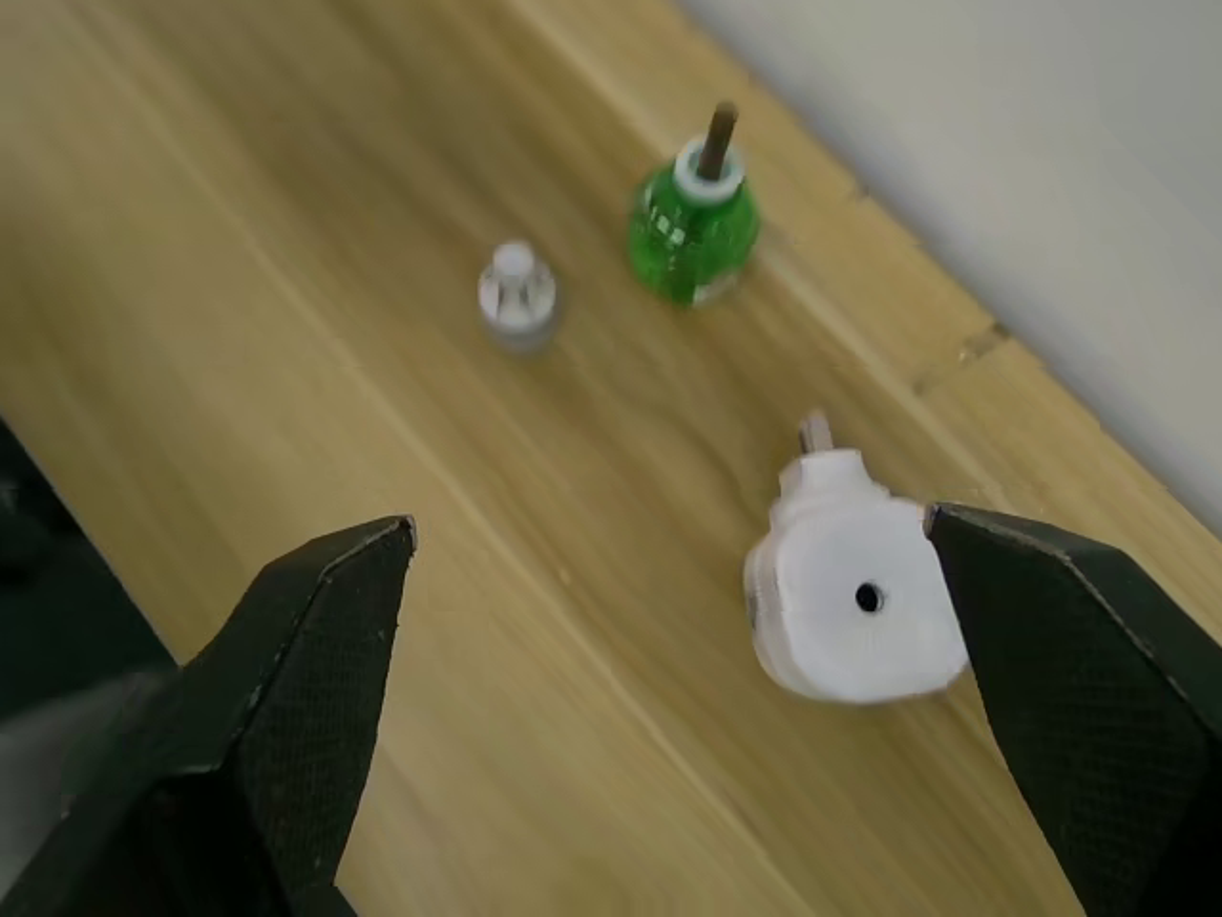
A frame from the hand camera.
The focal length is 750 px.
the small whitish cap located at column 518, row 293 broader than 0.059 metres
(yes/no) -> No
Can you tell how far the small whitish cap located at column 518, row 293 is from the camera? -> 0.246 metres
